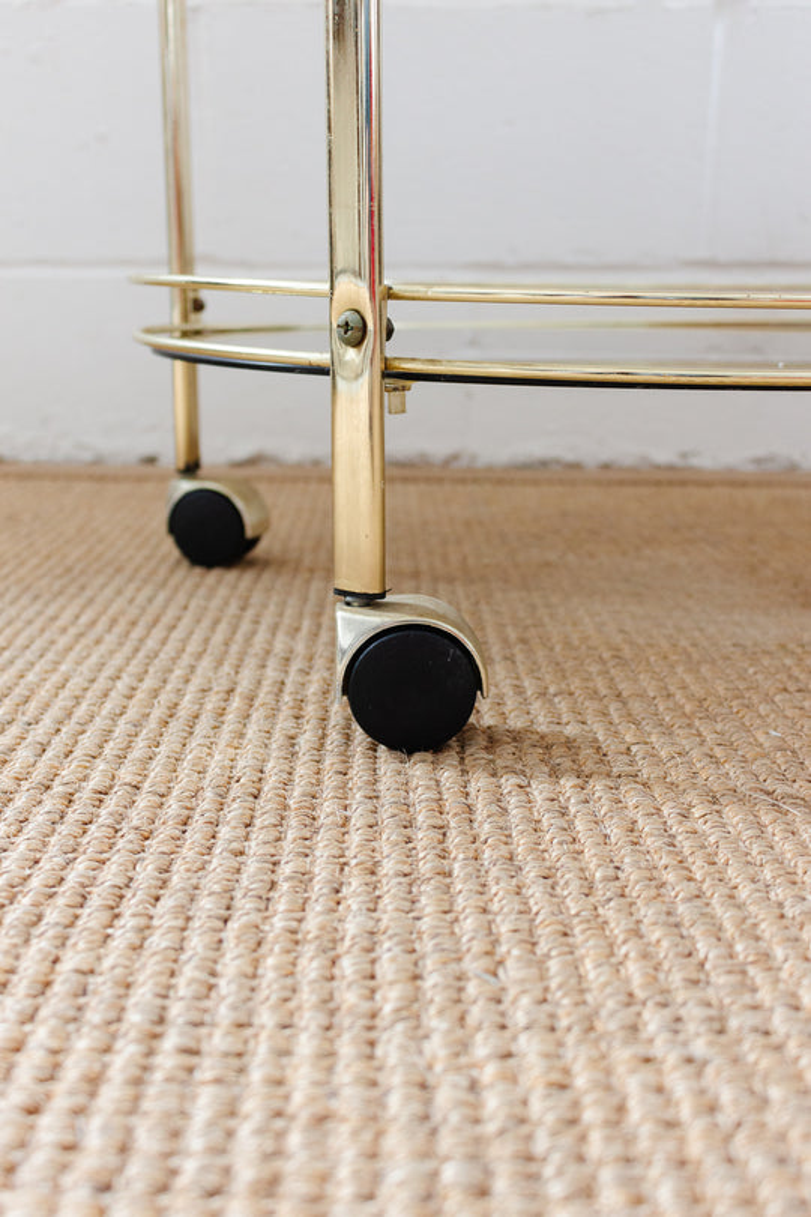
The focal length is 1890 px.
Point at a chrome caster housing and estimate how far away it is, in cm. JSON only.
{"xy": [409, 670], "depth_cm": 68.5}
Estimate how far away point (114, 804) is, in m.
0.66
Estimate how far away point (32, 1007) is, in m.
0.55
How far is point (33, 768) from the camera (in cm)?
68.5
